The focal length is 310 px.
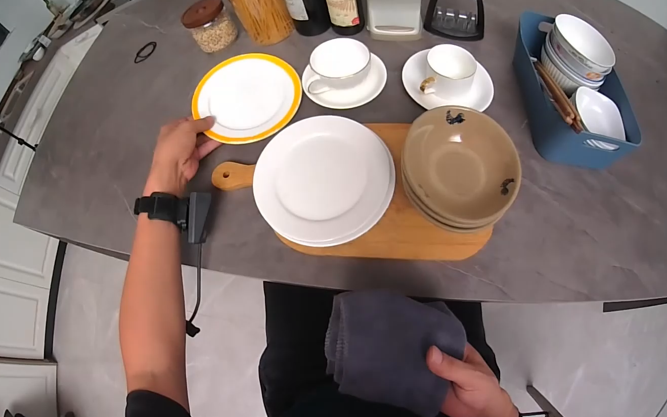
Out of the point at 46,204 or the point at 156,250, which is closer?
the point at 156,250

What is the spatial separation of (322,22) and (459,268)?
1.565 ft

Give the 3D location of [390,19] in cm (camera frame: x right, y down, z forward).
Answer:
(10.8, -33.5, 47.6)

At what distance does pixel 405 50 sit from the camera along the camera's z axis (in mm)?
495

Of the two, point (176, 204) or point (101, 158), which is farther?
point (101, 158)

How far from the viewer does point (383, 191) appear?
0.37m

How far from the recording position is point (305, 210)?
0.38 metres

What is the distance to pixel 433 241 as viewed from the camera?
14.18 inches

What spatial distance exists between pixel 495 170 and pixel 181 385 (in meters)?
0.45

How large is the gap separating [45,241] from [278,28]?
1.97 metres

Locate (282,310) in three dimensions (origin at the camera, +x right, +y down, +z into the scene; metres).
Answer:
(-0.100, 0.205, 0.597)

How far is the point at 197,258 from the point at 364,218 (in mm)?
235

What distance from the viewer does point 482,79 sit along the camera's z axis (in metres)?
0.42

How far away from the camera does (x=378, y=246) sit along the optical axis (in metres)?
0.37

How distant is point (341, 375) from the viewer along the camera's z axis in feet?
0.93

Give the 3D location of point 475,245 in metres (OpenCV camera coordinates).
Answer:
(0.174, 0.044, 0.351)

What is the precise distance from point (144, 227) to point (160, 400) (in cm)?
20.8

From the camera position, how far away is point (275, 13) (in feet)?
1.62

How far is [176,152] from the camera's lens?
0.37m

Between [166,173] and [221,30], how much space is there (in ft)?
1.15

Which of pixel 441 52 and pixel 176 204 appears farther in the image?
pixel 441 52

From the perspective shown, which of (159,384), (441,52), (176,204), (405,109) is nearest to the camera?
(159,384)

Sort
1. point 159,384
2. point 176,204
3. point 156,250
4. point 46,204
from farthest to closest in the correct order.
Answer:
point 46,204
point 176,204
point 156,250
point 159,384
